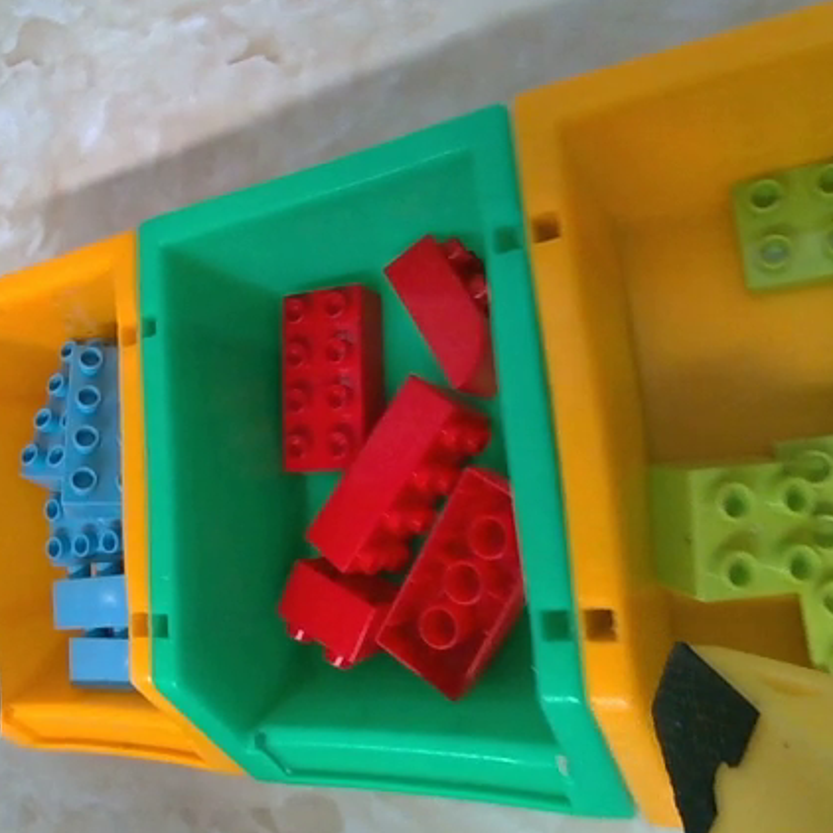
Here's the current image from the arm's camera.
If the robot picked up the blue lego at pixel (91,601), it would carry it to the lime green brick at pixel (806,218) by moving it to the right in the frame.
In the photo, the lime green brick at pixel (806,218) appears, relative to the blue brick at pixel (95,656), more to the right.
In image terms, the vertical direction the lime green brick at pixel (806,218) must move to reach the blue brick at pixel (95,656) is down.
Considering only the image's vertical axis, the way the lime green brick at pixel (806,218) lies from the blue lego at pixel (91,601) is up.
